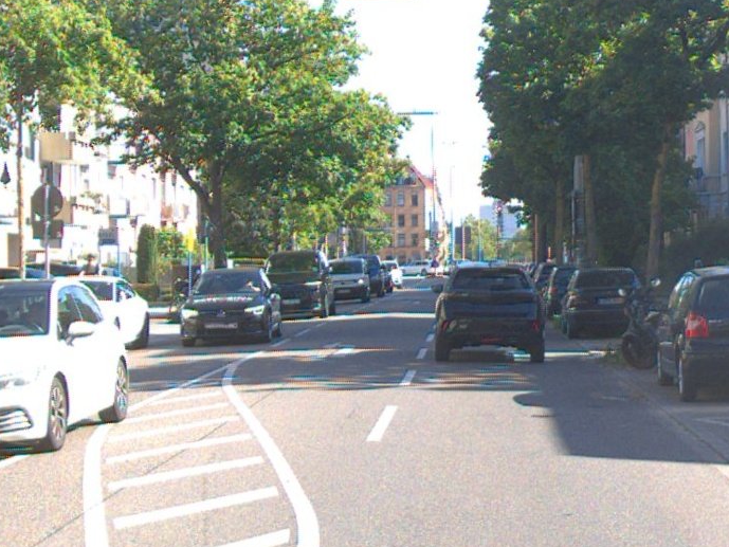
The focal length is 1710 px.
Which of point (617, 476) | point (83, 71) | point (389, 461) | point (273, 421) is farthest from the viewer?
point (83, 71)

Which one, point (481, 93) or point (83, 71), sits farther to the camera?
point (481, 93)

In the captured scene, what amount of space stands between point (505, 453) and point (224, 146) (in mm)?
39599

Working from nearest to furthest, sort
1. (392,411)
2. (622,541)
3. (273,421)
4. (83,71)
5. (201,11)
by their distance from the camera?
(622,541) → (273,421) → (392,411) → (83,71) → (201,11)

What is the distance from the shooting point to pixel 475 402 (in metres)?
18.9

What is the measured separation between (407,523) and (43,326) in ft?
21.1

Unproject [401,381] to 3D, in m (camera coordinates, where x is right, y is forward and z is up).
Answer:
(0.48, 22.38, -1.34)

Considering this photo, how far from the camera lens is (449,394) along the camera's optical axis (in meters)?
20.3

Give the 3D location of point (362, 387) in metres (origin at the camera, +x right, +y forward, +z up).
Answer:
(-0.02, 21.24, -1.35)

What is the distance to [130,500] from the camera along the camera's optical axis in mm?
11241

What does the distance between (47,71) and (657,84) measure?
37.6 feet

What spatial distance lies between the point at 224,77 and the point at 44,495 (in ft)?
134

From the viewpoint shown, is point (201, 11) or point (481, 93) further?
point (201, 11)

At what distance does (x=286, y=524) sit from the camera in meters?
10.3

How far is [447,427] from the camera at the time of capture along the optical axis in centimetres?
1610

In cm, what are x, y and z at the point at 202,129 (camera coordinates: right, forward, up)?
(-491, 5276, 419)

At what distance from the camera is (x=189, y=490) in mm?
11725

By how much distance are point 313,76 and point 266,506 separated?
1804 inches

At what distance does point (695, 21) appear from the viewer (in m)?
25.8

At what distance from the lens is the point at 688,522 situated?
1018cm

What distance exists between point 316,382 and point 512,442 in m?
7.59

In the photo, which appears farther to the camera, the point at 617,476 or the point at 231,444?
the point at 231,444

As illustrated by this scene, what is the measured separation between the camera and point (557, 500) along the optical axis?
1115 cm
